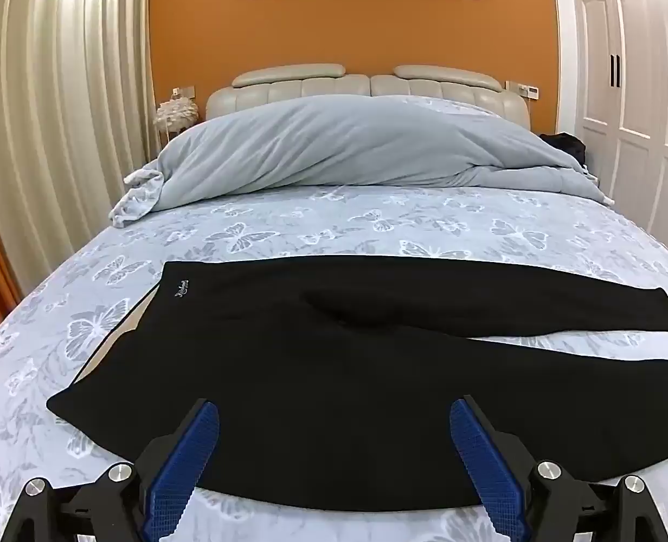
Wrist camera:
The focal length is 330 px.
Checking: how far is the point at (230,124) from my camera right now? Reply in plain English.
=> Somewhere near 89.5 centimetres.
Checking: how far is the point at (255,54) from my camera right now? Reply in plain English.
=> Somewhere near 173.8 centimetres.
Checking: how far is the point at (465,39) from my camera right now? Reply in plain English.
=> Somewhere near 160.7 centimetres.
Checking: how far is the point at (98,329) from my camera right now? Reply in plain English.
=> Somewhere near 41.4 centimetres.
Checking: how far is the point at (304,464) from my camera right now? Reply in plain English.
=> Somewhere near 23.3 centimetres.
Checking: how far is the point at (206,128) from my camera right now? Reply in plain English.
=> Somewhere near 90.8 centimetres.
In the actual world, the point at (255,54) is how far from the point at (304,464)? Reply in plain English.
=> Roughly 218.6 centimetres in a straight line.
